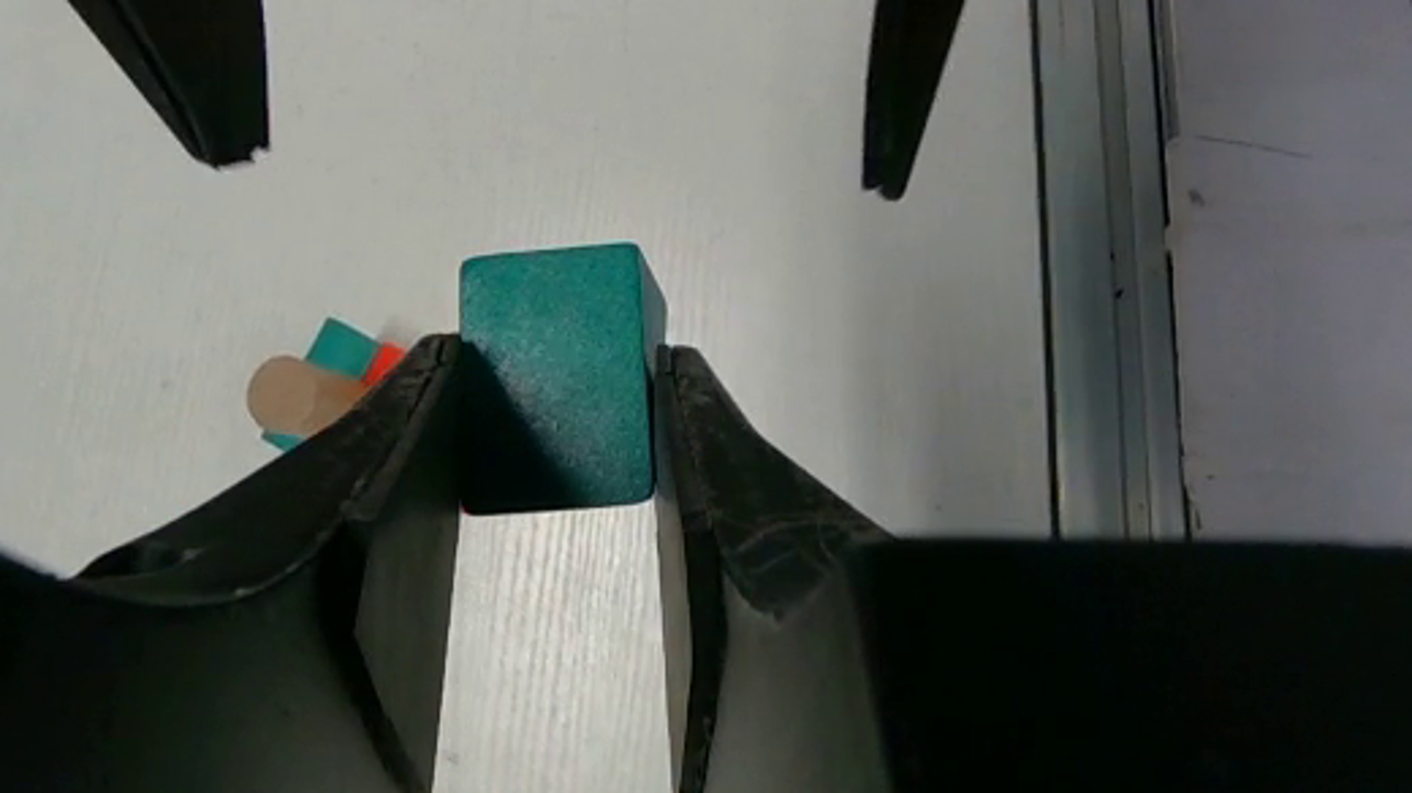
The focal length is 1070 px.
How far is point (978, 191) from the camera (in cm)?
38.7
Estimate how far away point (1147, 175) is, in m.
0.376
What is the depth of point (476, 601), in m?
0.076
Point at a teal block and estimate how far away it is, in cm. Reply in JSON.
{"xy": [558, 327], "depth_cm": 14.6}
